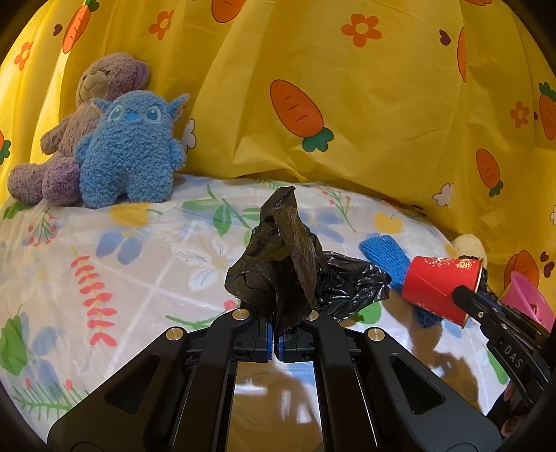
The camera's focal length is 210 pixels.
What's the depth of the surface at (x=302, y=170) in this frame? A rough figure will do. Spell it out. Four hundred thirty-one millimetres
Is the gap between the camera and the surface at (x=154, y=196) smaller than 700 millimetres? Yes
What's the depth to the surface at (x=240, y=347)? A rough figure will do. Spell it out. Sixty-nine millimetres
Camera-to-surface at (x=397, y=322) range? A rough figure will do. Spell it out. One hundred ninety-five millimetres
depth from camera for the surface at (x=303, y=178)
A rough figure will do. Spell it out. Four hundred thirty-four millimetres
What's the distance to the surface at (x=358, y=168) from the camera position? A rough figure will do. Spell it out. Three hundred ninety-one millimetres
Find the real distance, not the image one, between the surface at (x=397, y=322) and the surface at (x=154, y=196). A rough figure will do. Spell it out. Three hundred seventy millimetres
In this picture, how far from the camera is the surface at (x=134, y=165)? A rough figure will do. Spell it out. Two hundred fifty-two millimetres
